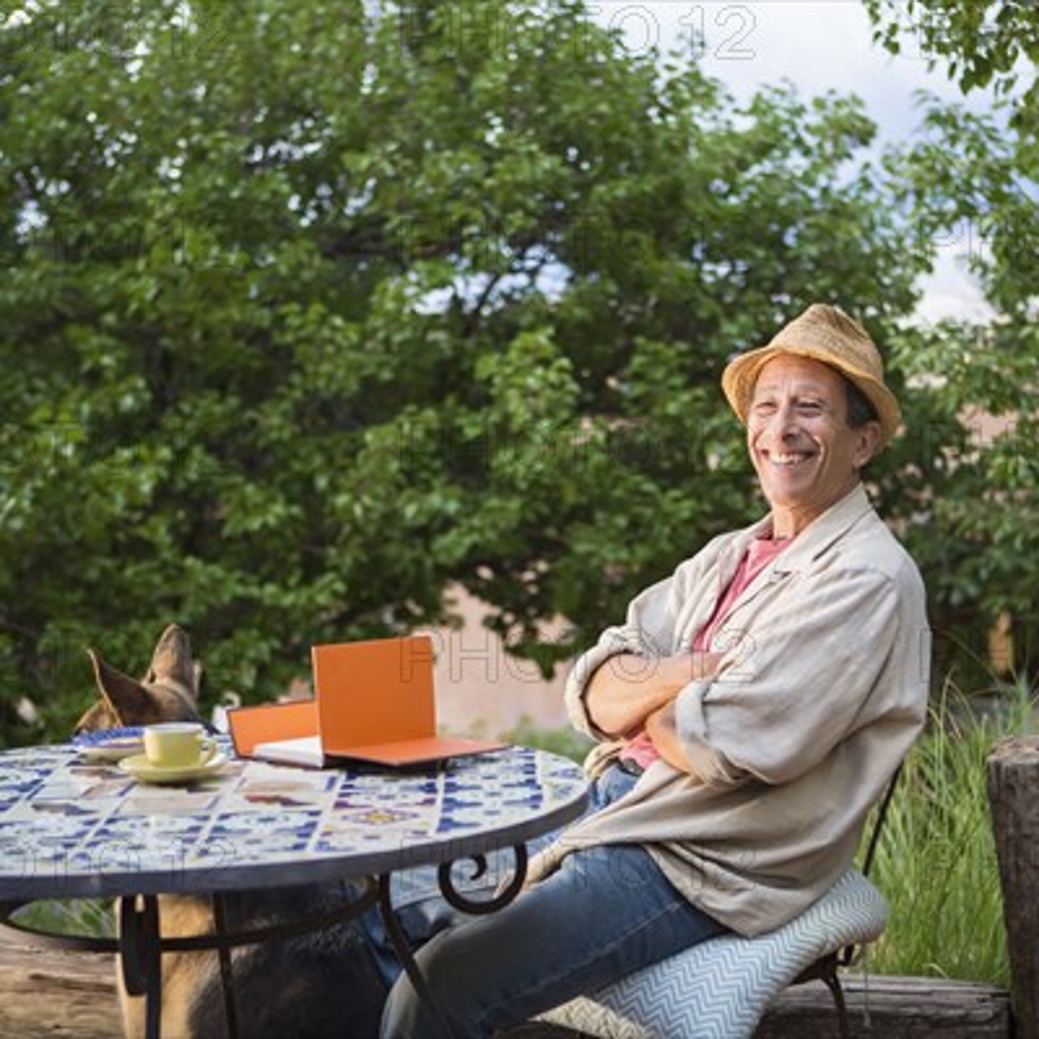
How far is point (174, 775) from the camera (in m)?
2.805
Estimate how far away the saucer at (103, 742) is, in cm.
313.5
